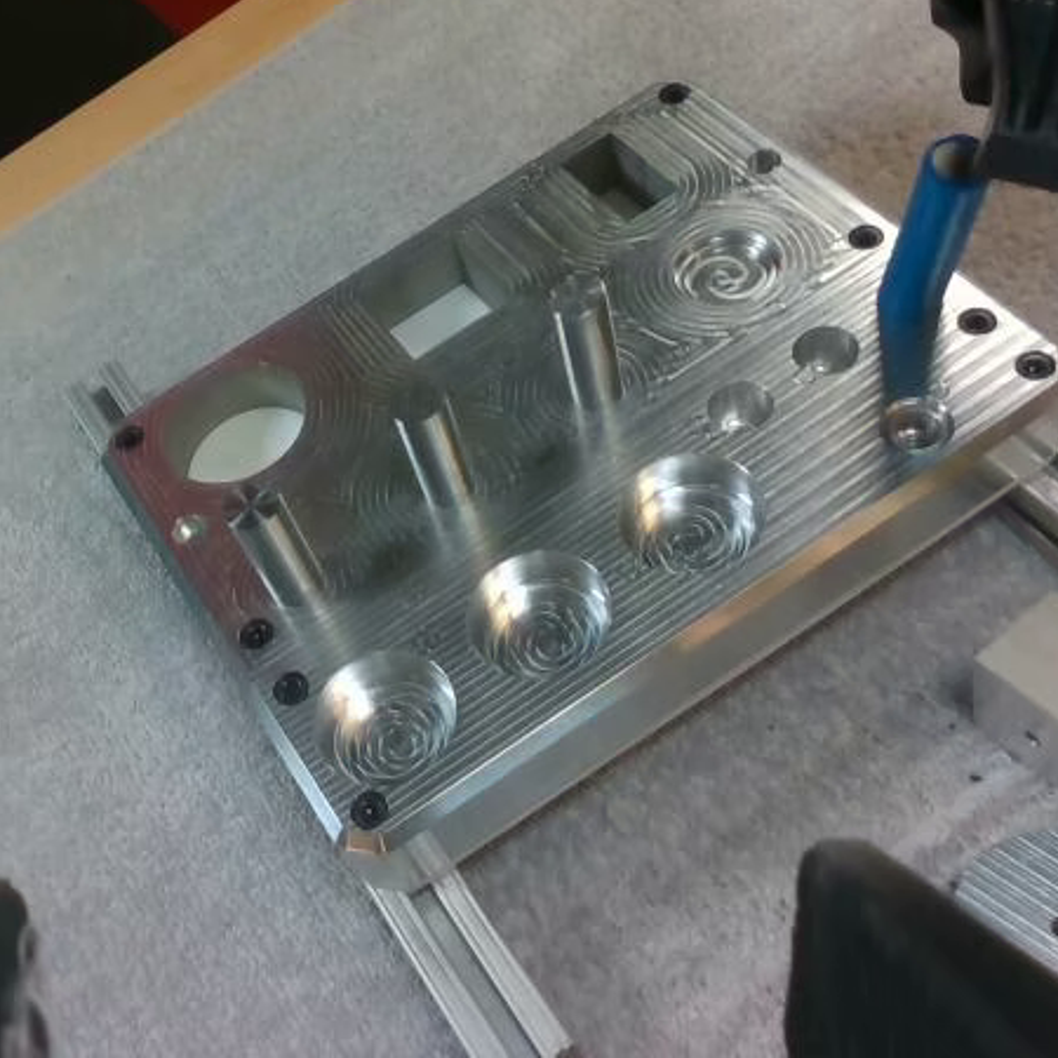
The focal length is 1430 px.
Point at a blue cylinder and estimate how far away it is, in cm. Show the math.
Position in the image: (948, 193)
Edges: (887, 397), (962, 135)
Apparent size = √((962 - 887)² + (397 - 135)²) = 273 px
Real size ≈ 7.6 cm
Depth = focal length × real size / apparent size = 1430 × 7.6 / 273 = 39.8 cm
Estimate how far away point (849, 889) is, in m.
0.09
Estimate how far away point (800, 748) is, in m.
0.42
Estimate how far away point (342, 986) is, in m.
0.41
